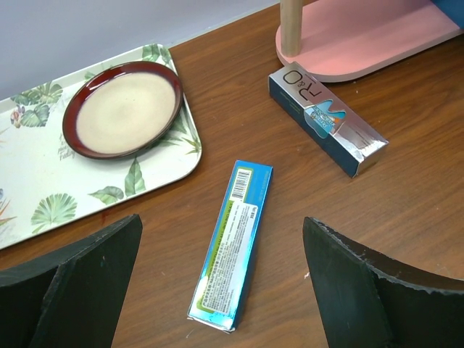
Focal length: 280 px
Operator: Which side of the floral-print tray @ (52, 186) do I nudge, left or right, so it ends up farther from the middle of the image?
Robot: right
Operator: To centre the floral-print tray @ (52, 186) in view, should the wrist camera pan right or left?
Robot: left
